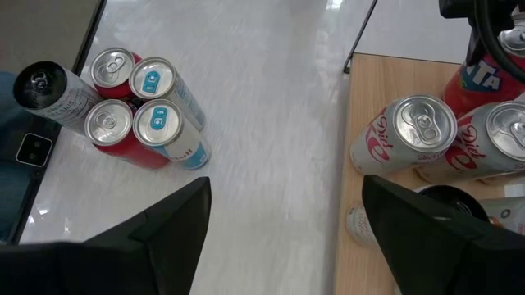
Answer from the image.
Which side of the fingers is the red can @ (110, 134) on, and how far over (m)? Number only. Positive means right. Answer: -0.173
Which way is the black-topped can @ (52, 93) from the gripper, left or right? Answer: left
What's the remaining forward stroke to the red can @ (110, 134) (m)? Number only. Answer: 0.177
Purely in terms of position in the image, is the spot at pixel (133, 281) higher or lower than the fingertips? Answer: lower
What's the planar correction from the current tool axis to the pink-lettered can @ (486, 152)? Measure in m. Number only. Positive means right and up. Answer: (+0.187, -0.030)
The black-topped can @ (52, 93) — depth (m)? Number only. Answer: 0.266
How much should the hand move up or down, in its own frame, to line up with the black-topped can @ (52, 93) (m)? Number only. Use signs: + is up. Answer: +0.013
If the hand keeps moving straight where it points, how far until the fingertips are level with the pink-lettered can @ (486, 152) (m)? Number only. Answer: 0.118
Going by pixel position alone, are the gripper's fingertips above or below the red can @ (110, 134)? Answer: below
